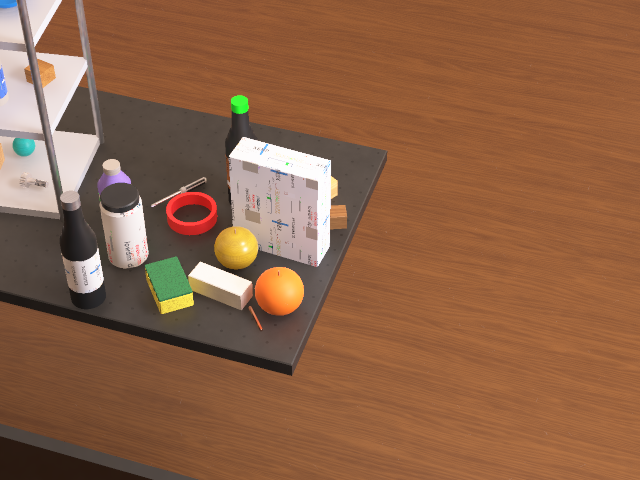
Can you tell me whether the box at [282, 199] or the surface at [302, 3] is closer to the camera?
the box at [282, 199]

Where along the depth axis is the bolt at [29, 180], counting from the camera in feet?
7.3 feet

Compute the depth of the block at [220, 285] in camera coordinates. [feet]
6.6 feet

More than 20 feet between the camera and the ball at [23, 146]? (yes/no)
no

